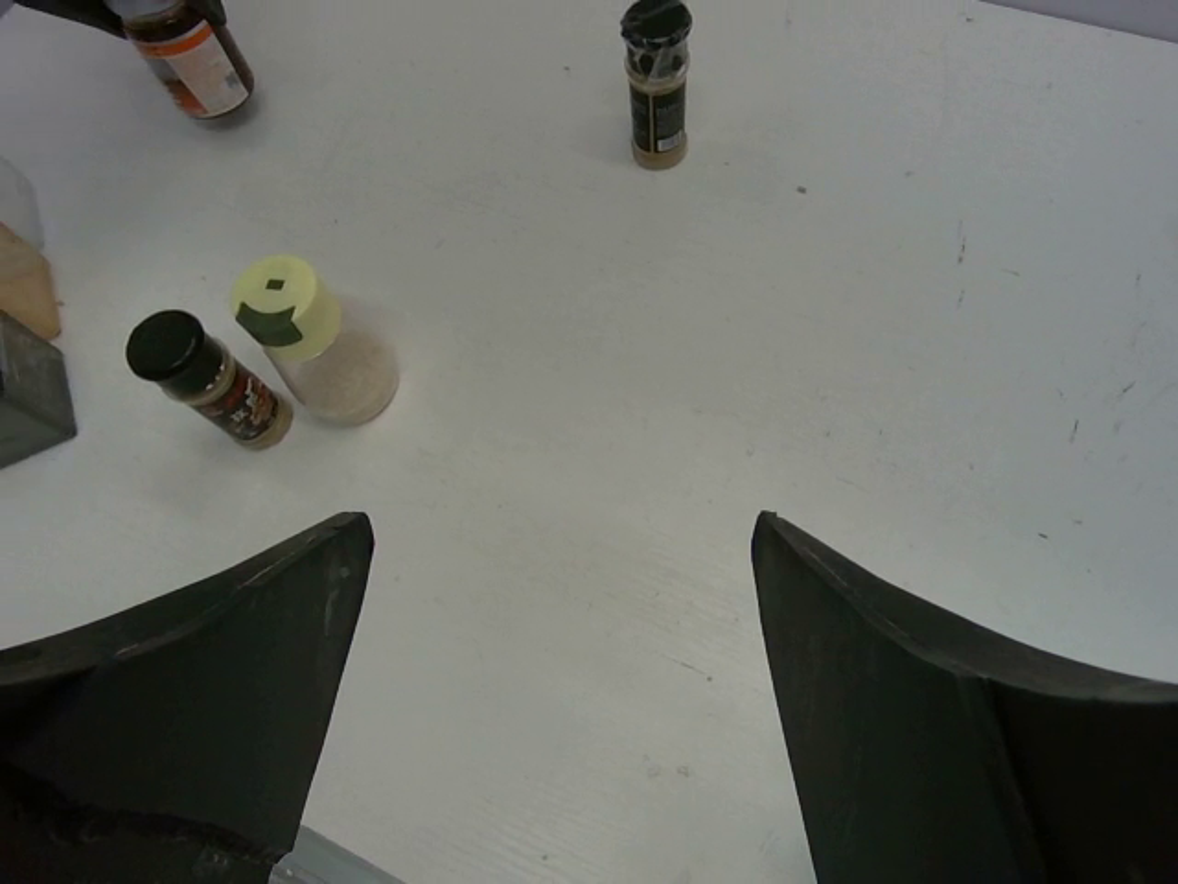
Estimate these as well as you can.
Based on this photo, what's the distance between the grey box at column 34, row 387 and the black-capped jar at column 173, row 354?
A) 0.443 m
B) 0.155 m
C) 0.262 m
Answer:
B
